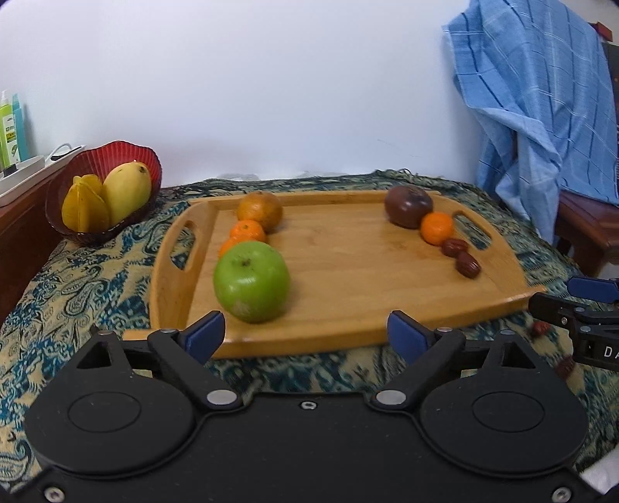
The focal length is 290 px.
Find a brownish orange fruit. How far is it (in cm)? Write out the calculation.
Position in the image: (260, 210)
Edge pixels: (240, 200), (281, 219)
Span in pixels = sqrt((281 - 240)^2 + (219 - 200)^2) = 45 px
True span: about 5.1 cm
Depth = focal length * true span / span in pixels = 290 * 5.1 / 45 = 32.9 cm
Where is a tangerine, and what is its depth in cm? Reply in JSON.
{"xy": [437, 228], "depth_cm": 30.3}
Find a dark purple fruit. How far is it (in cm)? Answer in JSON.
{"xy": [408, 206], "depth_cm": 33.1}
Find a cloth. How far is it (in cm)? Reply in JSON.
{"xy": [540, 329], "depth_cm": 19.4}
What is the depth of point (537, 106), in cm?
41.2
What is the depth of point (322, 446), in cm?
4.6
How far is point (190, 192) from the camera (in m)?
0.488
